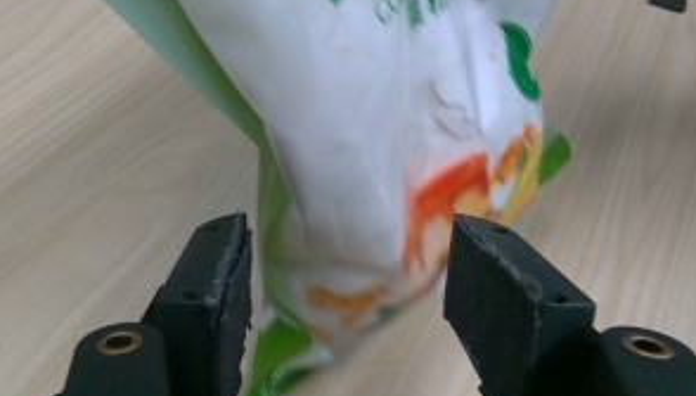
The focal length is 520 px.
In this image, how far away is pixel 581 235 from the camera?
217 mm

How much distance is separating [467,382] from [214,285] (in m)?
0.124

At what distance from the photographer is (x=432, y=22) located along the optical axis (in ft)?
0.406

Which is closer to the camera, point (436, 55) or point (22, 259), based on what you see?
point (436, 55)

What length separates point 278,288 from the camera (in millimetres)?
129

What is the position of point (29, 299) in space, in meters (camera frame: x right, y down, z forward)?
(-0.109, 0.035, 0.166)

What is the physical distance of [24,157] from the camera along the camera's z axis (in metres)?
0.202

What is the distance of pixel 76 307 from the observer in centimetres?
16.7

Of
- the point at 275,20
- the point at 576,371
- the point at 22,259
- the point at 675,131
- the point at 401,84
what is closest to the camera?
the point at 576,371

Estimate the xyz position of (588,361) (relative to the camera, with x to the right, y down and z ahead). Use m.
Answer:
(0.034, 0.023, 0.074)

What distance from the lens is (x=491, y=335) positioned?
86 millimetres

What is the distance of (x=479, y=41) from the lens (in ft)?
0.454

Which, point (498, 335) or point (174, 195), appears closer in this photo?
point (498, 335)

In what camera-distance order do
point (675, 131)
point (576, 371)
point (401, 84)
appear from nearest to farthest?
point (576, 371) → point (401, 84) → point (675, 131)

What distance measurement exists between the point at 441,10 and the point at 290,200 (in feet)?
0.189

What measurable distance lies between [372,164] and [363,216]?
0.039 feet

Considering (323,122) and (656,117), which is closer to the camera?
(323,122)

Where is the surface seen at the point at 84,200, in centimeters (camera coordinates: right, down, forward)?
(-10.3, 0.1, 19.3)

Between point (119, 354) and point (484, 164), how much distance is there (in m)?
0.103

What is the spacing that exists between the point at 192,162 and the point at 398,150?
0.393 feet

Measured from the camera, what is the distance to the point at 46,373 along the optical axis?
0.501ft

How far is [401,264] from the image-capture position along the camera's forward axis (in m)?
0.120

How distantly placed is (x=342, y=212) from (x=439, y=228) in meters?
0.031
